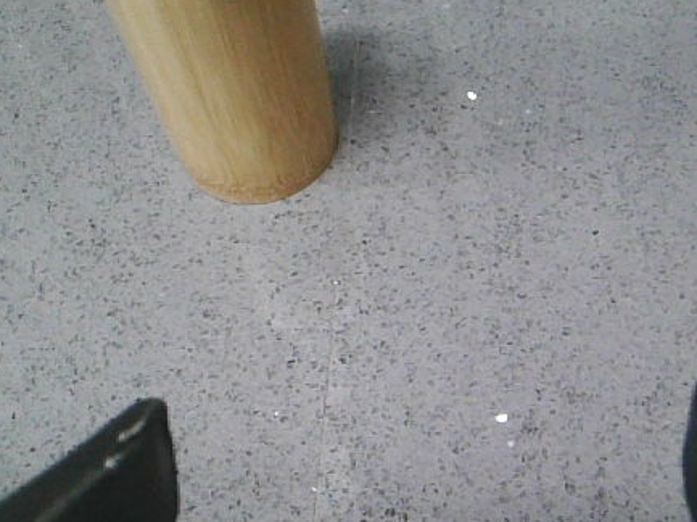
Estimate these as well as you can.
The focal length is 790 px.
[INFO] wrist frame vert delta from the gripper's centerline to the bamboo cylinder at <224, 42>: 3.3 centimeters up
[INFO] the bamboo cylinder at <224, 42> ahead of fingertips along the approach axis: 20.6 centimeters
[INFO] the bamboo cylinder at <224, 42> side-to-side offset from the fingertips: 8.0 centimeters left
